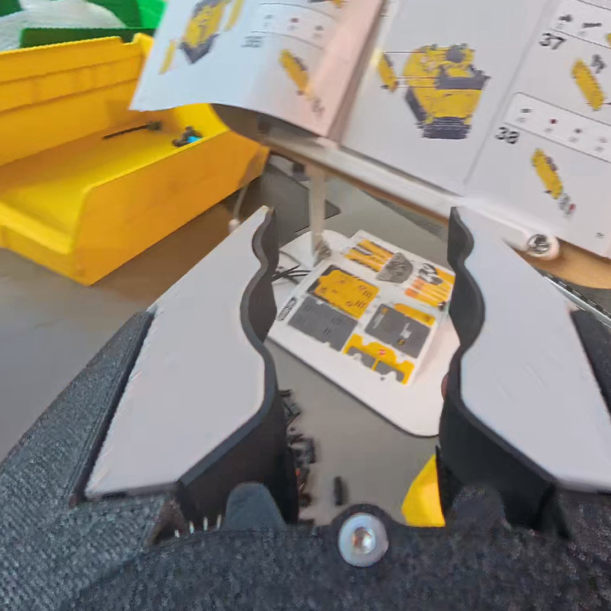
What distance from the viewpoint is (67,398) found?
0.082 m

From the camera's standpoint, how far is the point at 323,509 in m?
0.289

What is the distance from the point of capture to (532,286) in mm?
92

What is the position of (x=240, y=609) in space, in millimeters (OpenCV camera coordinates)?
(-6, 31, 52)

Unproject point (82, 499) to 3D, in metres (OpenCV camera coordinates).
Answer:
(-0.029, 0.025, 0.068)

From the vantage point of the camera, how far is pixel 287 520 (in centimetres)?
27.9

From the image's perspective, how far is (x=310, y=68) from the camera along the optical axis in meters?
0.244

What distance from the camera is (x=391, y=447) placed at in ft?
1.053

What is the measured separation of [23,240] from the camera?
357mm

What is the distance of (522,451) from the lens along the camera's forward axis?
0.064 m

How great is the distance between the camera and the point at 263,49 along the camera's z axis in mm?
246
